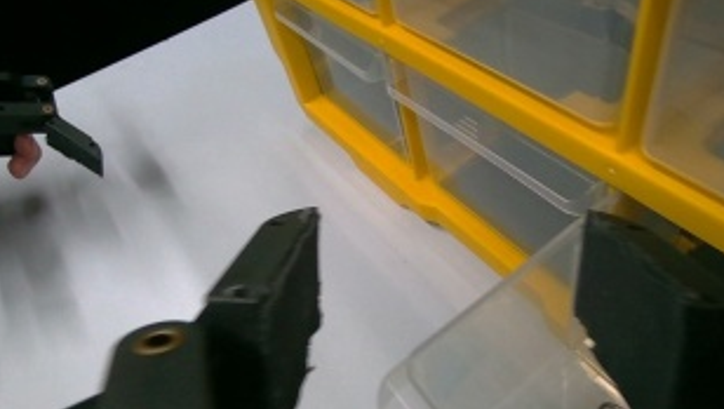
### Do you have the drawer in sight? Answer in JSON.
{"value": true}

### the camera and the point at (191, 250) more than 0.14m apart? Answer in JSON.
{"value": true}

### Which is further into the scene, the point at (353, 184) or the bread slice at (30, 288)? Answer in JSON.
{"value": null}

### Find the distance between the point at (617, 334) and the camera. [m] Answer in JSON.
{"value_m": 0.085}

